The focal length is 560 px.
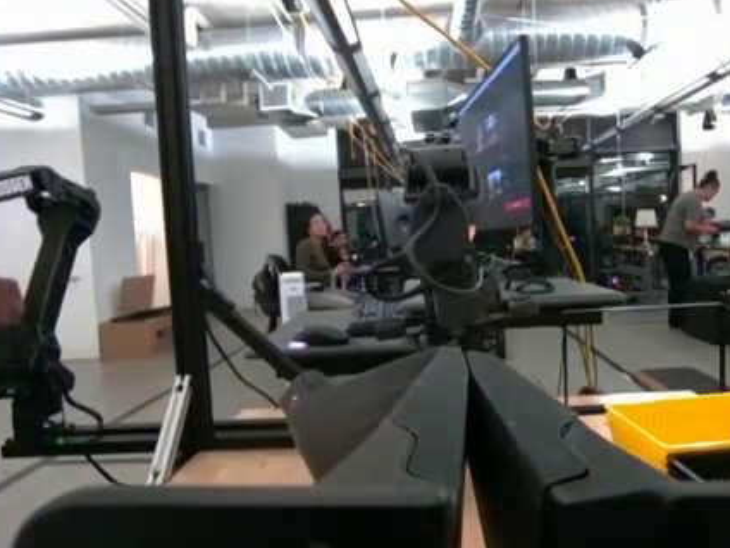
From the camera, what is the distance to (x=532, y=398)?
0.078 metres

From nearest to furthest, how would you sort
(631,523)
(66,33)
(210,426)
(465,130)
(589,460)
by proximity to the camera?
1. (631,523)
2. (589,460)
3. (210,426)
4. (465,130)
5. (66,33)

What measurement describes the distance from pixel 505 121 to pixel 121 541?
1.290 m

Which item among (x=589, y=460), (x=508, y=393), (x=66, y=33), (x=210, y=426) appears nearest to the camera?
(x=589, y=460)

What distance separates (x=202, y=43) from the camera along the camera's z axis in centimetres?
426.0

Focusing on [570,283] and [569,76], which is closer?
[570,283]

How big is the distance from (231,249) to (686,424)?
5.037 metres

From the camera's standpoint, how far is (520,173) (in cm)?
116.5

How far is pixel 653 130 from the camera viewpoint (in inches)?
189.23

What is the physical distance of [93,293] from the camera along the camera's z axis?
4.917 metres

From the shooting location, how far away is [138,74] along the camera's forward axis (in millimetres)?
4306

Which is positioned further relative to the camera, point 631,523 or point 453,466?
point 453,466

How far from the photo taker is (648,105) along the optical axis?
15.503 ft

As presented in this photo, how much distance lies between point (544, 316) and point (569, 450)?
1.068m

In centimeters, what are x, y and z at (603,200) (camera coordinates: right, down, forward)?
(218.4, -66.8, 491.1)

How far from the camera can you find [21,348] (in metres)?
0.778

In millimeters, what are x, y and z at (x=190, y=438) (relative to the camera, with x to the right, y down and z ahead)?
(-238, 227, 794)

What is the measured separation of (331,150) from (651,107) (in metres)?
2.872

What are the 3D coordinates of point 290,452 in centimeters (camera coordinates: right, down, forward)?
(-10.0, 24.4, 77.8)

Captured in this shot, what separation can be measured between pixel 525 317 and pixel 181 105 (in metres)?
0.709

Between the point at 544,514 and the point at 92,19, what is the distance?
480.7 cm

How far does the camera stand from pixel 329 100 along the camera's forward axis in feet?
16.585

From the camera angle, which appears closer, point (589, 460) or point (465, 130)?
point (589, 460)
